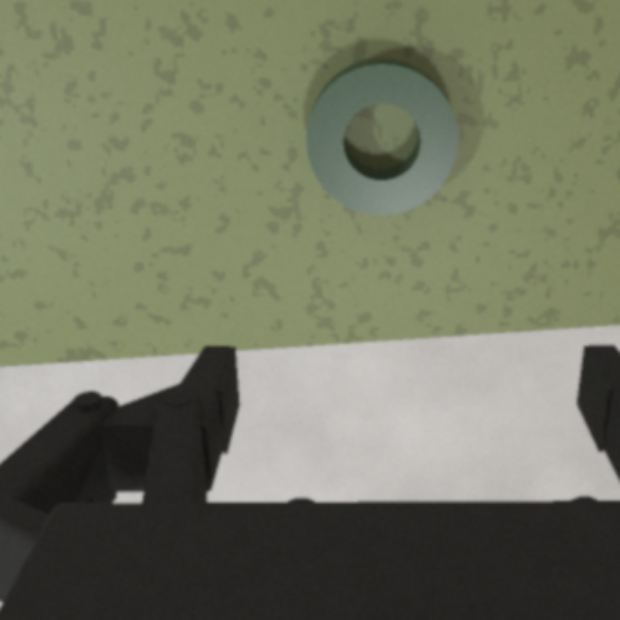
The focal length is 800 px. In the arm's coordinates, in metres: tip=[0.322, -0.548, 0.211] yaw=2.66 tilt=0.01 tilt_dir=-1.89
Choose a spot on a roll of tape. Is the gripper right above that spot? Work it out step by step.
Roll of tape: at (400, 178)
Going straight down, the gripper lands at: (382, 144)
Error right in the image ≈ 0.007 m
Error up in the image ≈ -0.010 m
Image right, in the arm's axes = (cos(yaw), sin(yaw)) = (cos(2.66), sin(2.66)) = (-0.886, 0.463)
Image up, in the arm's axes = (-sin(yaw), cos(yaw)) = (-0.463, -0.886)
Move = error right × image right + error up × image up = 0.007 × (-0.886, 0.463) + (-0.010) × (-0.463, -0.886) = (-0.002, 0.012) m
New position = tip + move = (0.322, -0.548) + (-0.002, 0.012) = (0.320, -0.536) m
Length of the move = √((-0.002)² + 0.012²) = 0.012 m
Lined up (within 0.02 m)? 0.012 < 0.02, so yes
